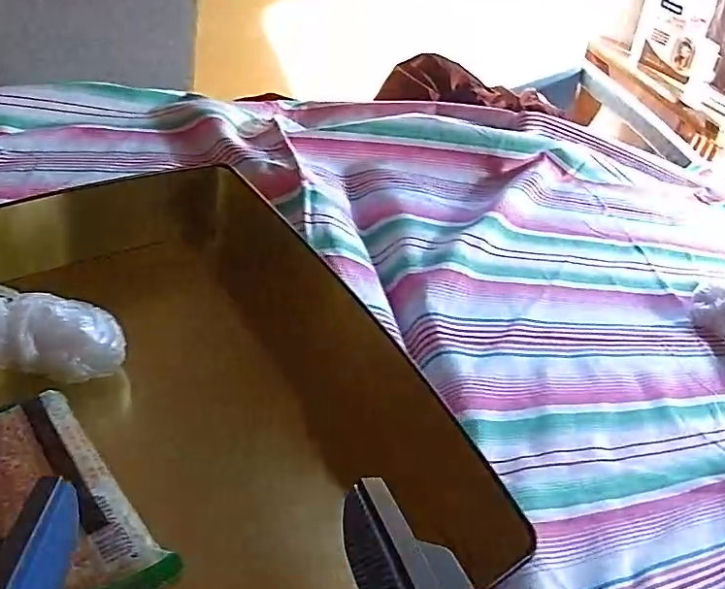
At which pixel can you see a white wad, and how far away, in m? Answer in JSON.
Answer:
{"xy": [717, 306], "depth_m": 0.448}

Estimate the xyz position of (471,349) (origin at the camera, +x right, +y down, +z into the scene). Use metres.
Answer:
(0.064, 0.031, 0.344)

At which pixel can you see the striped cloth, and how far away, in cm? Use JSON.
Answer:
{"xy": [551, 272], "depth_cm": 44.4}

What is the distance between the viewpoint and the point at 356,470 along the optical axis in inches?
10.49

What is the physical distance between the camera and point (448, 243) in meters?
0.415

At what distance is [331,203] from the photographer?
0.404 m

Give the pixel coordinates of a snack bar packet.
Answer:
[92, 516]

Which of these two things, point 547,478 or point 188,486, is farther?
point 547,478

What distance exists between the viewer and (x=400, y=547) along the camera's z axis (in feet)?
0.307

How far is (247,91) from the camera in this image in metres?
0.984

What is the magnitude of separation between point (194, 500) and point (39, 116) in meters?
0.387

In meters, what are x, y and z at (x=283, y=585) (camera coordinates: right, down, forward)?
(-0.027, 0.115, 0.216)

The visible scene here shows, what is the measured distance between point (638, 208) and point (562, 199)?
0.118m

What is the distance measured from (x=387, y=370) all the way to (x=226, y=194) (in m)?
0.157

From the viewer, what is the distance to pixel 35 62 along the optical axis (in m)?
0.852

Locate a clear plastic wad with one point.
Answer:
(47, 333)

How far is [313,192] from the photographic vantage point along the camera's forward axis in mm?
399

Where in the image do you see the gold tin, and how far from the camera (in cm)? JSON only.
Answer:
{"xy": [443, 417], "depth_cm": 23.6}

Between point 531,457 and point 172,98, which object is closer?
point 531,457

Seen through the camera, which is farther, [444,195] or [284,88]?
[284,88]

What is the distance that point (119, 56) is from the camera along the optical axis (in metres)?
0.889

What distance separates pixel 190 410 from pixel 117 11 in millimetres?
845
